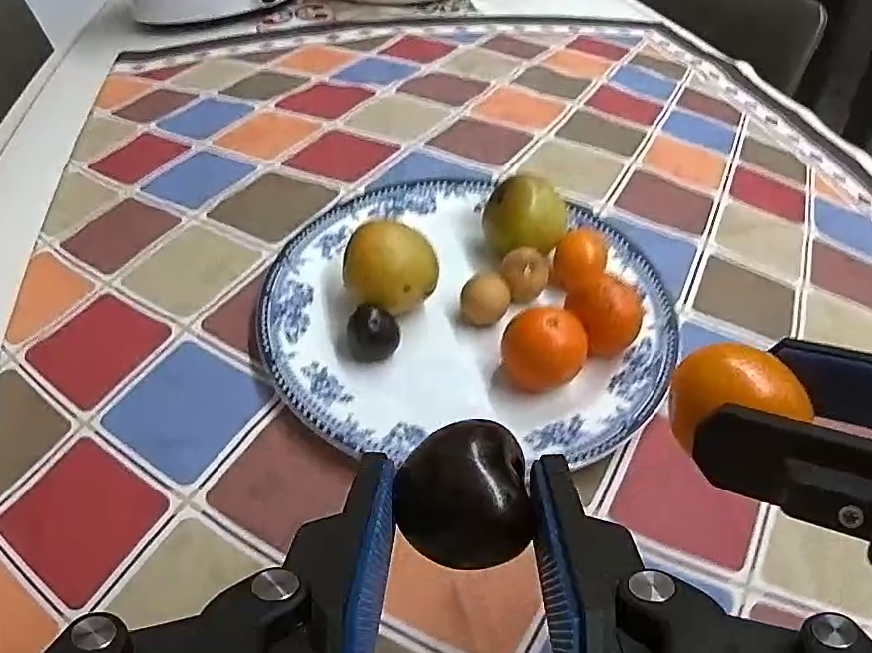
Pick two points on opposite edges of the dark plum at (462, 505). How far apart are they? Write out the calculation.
Real span ≈ 2.9 cm
Edge pixels: (449, 424), (473, 571)
Span in the image = sqrt((473 - 449)^2 + (571 - 424)^2) = 149 px
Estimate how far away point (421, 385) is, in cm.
28.5
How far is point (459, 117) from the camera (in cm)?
49.4
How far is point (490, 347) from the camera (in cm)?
30.7
